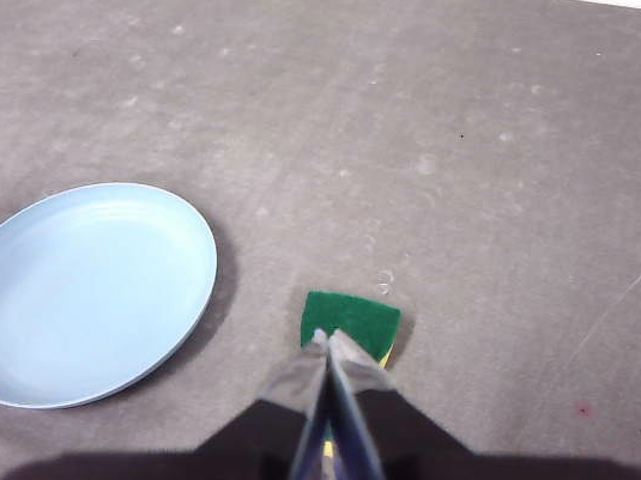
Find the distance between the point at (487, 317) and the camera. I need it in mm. 396 millimetres
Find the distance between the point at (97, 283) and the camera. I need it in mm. 431 millimetres
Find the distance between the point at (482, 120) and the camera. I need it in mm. 534 millimetres
